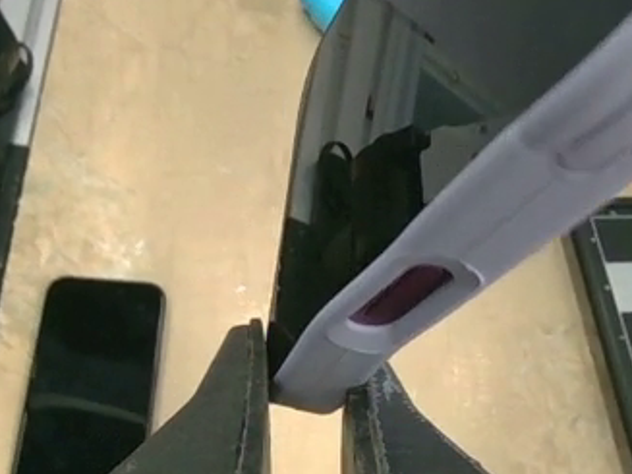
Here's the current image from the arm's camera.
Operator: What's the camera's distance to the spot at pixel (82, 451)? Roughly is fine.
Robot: 0.46 metres
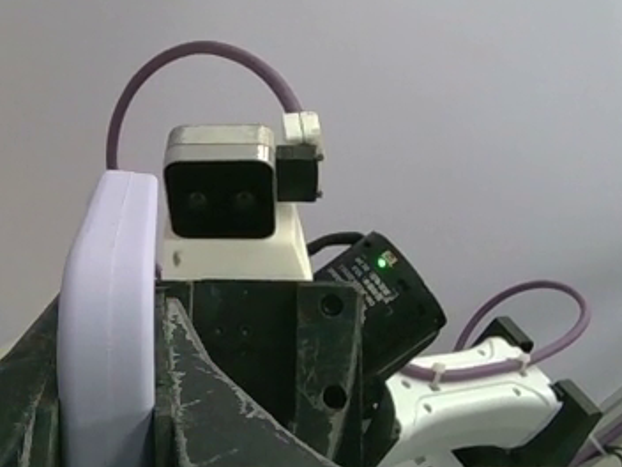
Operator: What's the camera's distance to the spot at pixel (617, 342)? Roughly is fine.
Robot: 0.91 metres
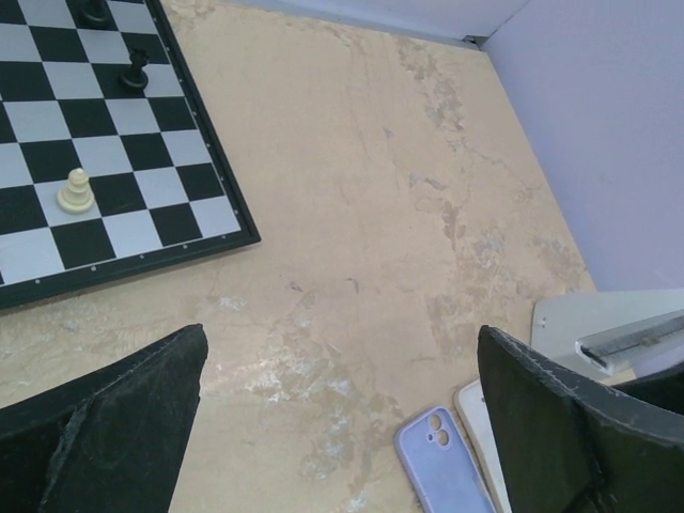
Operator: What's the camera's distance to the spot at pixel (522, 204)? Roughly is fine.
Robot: 0.72 metres
